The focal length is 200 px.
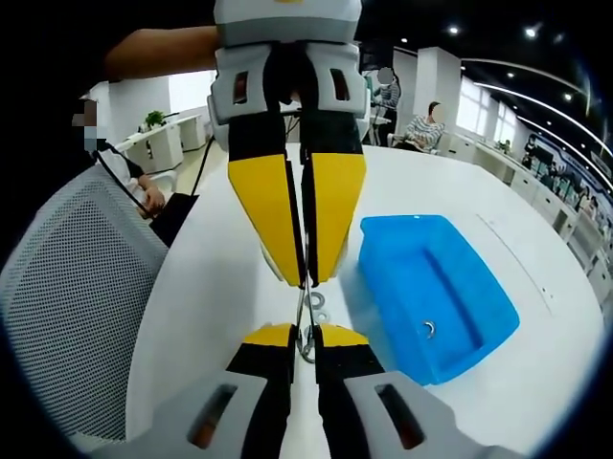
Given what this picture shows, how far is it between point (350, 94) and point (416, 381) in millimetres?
182

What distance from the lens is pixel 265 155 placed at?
67 mm

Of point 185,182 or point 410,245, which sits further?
point 185,182

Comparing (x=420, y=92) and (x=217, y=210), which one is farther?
(x=420, y=92)

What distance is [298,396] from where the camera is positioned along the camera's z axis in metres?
0.11

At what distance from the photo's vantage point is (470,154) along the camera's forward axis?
208.2 centimetres

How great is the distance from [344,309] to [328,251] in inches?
5.08

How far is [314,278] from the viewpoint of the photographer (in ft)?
0.24

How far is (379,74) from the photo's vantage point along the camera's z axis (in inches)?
51.78

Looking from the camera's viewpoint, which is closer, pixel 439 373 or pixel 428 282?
pixel 439 373

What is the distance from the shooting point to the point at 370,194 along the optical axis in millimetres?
360

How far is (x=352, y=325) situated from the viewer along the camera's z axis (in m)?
0.16

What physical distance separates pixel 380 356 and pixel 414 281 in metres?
0.10

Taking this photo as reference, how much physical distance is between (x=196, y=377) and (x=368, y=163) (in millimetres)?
549

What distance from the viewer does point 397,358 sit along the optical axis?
131 mm

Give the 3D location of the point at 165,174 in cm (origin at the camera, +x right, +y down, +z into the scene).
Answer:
(-72.2, -30.3, 80.9)

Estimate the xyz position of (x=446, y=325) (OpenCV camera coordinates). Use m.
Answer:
(0.139, 0.092, 0.153)

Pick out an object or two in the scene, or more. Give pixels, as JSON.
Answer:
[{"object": "thin metal tweezers", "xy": [303, 304]}]
